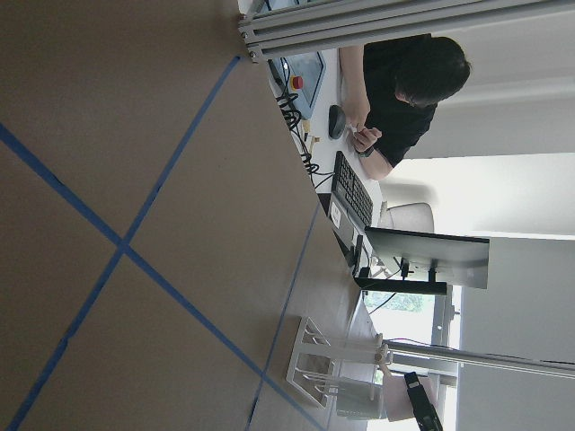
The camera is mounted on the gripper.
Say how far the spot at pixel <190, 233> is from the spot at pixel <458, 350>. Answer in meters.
Approx. 1.157 m
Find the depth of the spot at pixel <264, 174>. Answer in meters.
Approx. 0.710 m
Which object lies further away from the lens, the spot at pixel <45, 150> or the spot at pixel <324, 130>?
The spot at pixel <324, 130>
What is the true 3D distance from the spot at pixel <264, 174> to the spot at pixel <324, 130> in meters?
Approx. 0.584 m
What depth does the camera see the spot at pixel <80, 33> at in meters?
Approx. 0.388 m
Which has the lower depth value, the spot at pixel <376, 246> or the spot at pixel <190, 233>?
The spot at pixel <190, 233>
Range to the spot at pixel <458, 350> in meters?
Approx. 1.371 m
